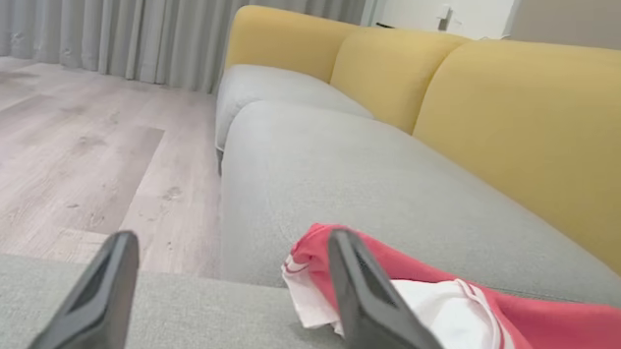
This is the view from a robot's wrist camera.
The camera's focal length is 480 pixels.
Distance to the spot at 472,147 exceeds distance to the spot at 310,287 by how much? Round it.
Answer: 99 centimetres
